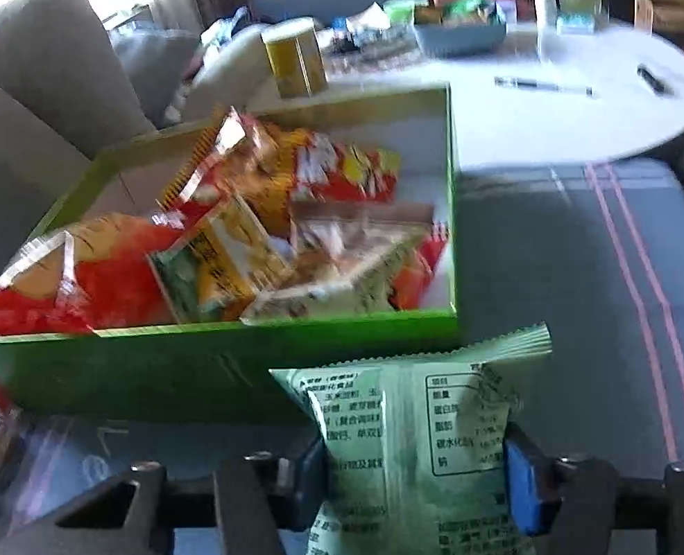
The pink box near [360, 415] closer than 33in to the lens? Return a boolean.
I don't see any pink box in this image.

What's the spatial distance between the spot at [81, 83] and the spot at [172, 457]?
14.9in.

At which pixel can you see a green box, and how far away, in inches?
[214, 363], 7.2in

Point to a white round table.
[582, 79]

